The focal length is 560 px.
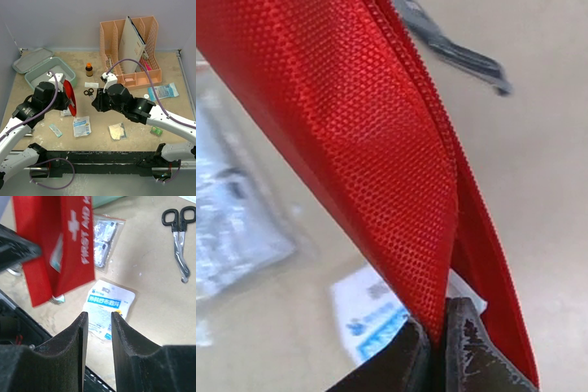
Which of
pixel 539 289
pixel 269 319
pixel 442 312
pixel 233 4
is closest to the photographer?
pixel 233 4

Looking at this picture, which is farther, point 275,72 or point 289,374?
point 289,374

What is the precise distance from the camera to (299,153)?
0.338ft

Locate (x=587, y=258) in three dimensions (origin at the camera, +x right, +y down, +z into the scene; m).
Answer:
(0.135, 0.043, 0.369)

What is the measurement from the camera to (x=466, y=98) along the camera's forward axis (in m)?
0.36

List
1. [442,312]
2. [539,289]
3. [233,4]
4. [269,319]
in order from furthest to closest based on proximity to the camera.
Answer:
[539,289]
[269,319]
[442,312]
[233,4]

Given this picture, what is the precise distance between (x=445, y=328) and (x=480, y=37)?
11.10 inches

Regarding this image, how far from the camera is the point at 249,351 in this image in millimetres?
323

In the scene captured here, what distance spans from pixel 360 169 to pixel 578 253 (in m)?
0.30

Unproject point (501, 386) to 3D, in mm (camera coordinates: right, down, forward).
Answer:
(18, 30, 87)

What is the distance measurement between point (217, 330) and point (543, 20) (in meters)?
0.28

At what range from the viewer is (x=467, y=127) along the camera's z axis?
1.176 ft

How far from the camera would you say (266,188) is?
0.33 meters

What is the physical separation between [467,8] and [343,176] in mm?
295

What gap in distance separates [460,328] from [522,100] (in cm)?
27.6

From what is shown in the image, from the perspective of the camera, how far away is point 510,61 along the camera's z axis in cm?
36.9

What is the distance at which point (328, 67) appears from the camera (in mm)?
97

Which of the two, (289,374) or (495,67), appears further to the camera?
(495,67)

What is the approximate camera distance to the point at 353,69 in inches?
3.93

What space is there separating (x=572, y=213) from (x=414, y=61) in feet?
0.95

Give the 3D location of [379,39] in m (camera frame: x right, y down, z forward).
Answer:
(-0.002, -0.028, 0.103)

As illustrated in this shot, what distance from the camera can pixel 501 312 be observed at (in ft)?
0.51

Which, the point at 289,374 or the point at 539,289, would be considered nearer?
the point at 289,374
